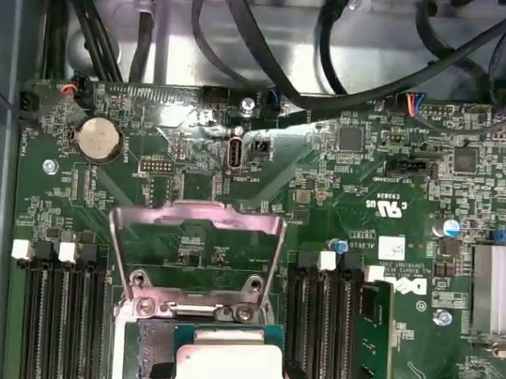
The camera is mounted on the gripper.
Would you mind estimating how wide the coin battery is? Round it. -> 2 centimetres
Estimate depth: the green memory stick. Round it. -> 16 centimetres
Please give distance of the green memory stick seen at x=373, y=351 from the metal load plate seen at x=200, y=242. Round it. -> 9 centimetres
